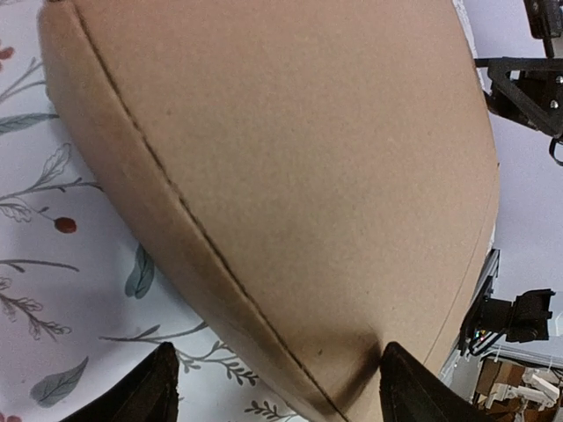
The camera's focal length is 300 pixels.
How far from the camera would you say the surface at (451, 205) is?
about 0.138m
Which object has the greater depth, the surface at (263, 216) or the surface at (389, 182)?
the surface at (389, 182)
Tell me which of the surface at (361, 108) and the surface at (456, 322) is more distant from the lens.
the surface at (456, 322)
